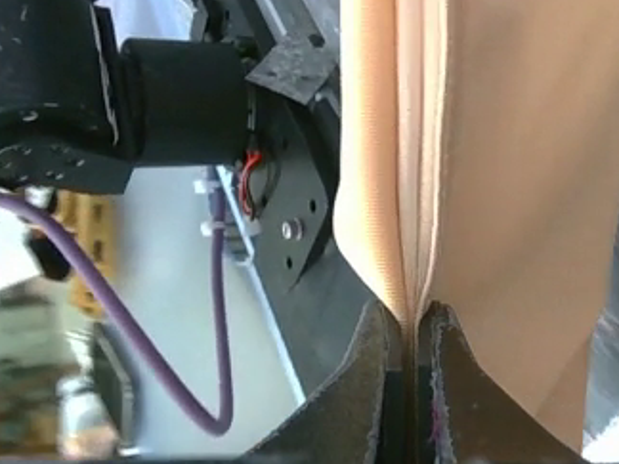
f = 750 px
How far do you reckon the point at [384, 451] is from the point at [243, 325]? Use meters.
Around 0.372 meters.

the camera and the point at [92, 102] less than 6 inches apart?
no

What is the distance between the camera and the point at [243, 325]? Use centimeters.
About 44.7 centimeters.

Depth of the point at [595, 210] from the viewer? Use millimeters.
About 154 millimeters.

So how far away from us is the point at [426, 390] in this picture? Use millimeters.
The depth is 102 millimeters.

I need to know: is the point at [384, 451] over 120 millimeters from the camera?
no

